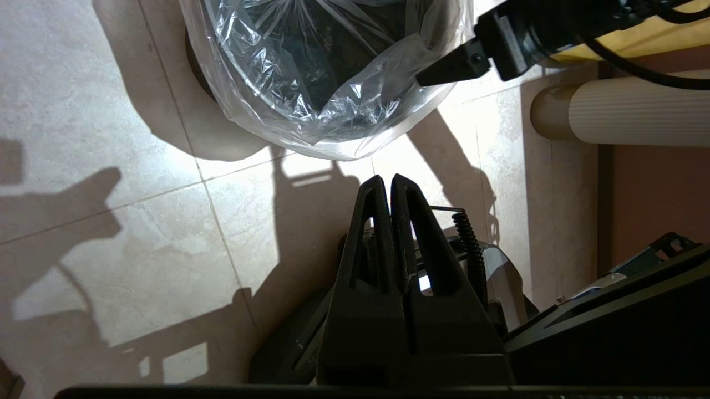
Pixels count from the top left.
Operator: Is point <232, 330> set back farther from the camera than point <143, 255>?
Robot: yes
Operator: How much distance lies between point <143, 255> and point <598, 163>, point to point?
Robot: 1290 mm
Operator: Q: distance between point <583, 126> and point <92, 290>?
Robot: 1010 mm
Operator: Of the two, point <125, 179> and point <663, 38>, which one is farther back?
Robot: point <663, 38>
